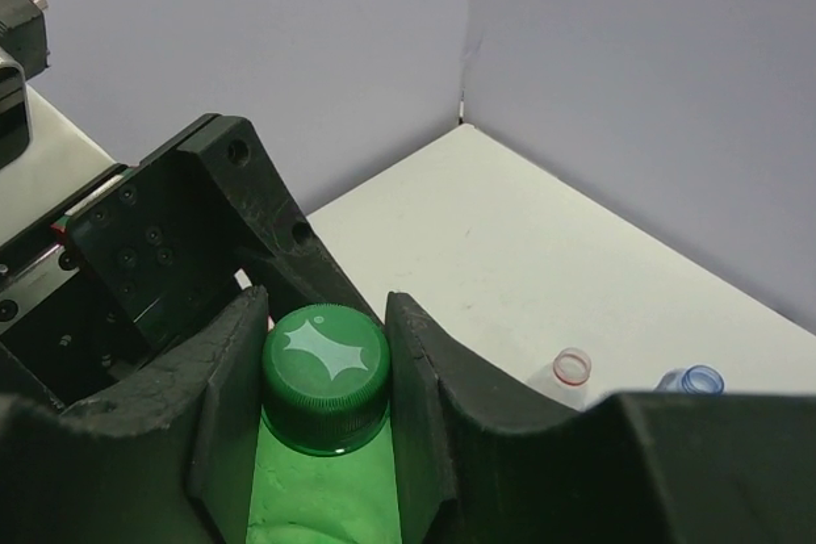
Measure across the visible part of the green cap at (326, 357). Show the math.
Real size ≈ 3.3 cm
Opposite edges: (326, 304), (326, 455)
Size in pixels = 455 - 304 = 151 px
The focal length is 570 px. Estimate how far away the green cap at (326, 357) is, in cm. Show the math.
Distance from the camera = focal length × real size / size in pixels = 570 × 3.3 / 151 = 12.5 cm
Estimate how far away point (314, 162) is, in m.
0.861
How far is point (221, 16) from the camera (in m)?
0.643
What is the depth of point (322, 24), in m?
0.733
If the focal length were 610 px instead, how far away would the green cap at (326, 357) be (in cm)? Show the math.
Distance from the camera = focal length × real size / size in pixels = 610 × 3.3 / 151 = 13.3 cm
